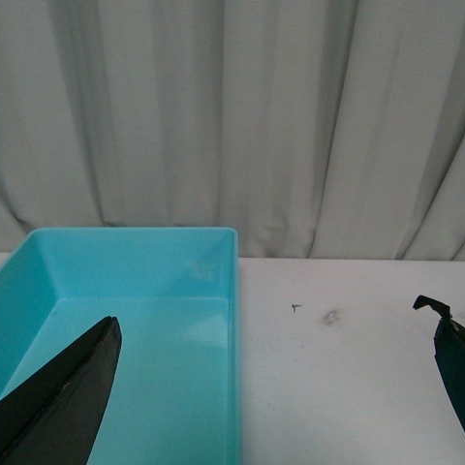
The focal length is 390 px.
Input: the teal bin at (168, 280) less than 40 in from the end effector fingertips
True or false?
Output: True.
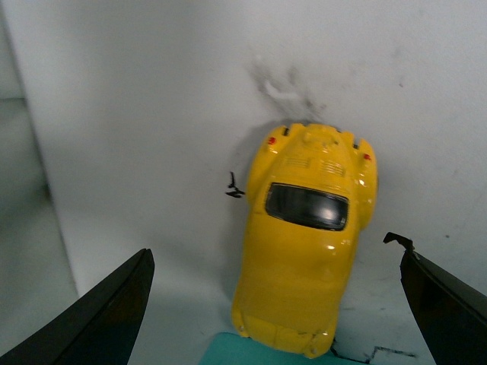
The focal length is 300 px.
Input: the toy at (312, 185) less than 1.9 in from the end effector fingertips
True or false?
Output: True.
